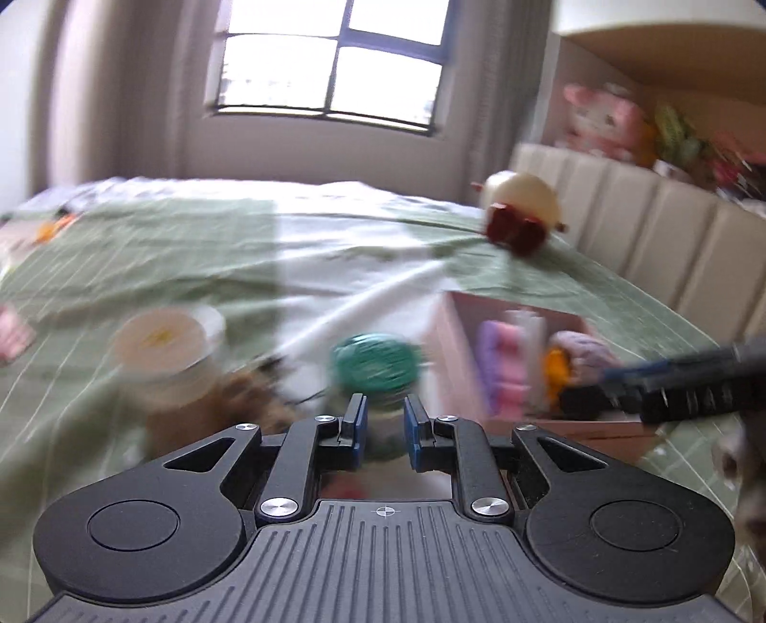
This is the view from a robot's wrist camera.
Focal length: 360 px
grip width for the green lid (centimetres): 6
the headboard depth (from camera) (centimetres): 61
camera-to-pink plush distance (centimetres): 104
